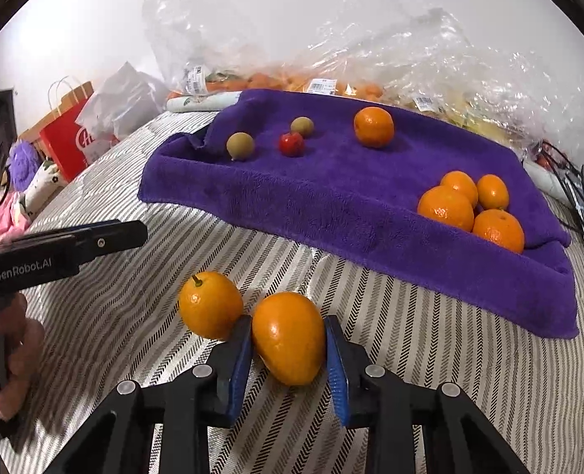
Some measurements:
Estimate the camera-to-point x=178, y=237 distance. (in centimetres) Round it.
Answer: Approximately 17 cm.
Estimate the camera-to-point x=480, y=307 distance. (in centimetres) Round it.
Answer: Approximately 12 cm.
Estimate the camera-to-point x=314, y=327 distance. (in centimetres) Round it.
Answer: Approximately 10 cm.
